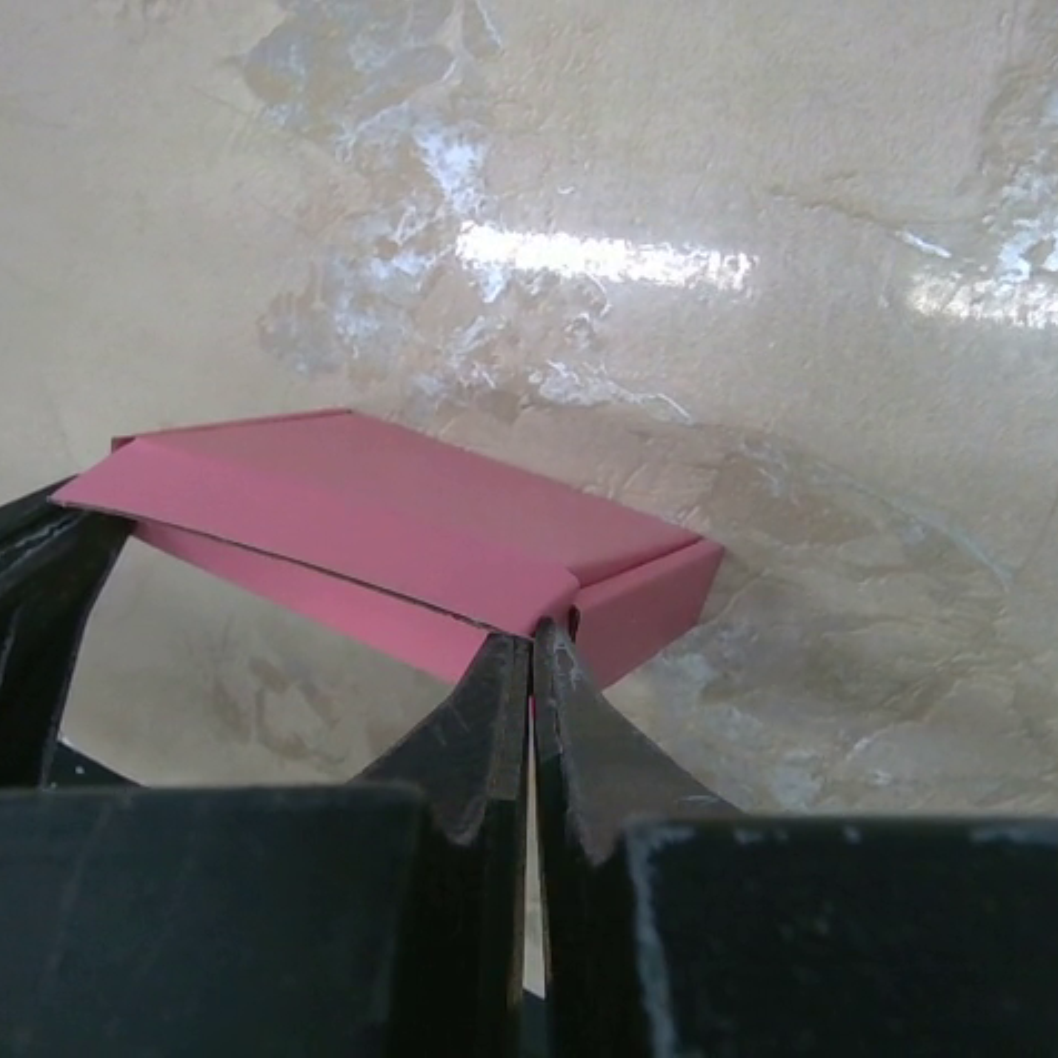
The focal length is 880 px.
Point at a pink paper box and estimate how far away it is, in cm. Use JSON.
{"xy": [416, 545], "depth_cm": 17.0}
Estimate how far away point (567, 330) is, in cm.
23.8
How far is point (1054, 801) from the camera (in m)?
0.193
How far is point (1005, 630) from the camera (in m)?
0.195
